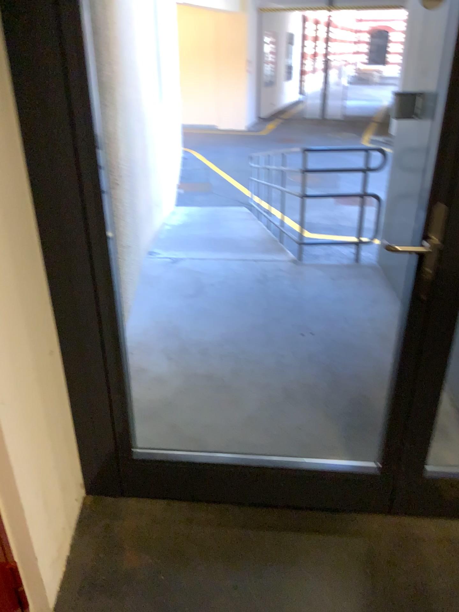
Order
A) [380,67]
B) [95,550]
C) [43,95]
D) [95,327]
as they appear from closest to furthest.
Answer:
1. [43,95]
2. [95,327]
3. [95,550]
4. [380,67]

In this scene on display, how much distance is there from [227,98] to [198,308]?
50.9 inches

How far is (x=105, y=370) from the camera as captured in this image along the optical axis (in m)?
1.69

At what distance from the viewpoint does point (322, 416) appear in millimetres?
2342

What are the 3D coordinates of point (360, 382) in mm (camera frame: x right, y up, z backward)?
(671, -421, -2574)

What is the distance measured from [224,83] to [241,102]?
171 mm

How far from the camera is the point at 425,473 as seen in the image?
71.7 inches

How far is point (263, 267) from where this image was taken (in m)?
3.84

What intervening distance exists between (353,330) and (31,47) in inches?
90.5

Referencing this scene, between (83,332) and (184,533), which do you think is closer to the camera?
(83,332)

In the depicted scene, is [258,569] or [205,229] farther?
[205,229]

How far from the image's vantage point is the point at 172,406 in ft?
7.93

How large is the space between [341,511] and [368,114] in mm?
2660

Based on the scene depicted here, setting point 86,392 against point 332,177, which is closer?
point 86,392

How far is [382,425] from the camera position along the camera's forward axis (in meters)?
1.75

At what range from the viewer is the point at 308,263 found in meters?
3.94

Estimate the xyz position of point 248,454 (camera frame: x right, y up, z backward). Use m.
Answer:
(0.08, -0.62, -2.05)

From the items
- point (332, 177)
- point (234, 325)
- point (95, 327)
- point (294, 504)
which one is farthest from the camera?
point (332, 177)

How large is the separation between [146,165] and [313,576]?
6.64 ft

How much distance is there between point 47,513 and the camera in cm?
159

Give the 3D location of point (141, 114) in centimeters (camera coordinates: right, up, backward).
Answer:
(-44, 93, -256)

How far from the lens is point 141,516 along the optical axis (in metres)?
1.85

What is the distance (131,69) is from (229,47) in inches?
28.5
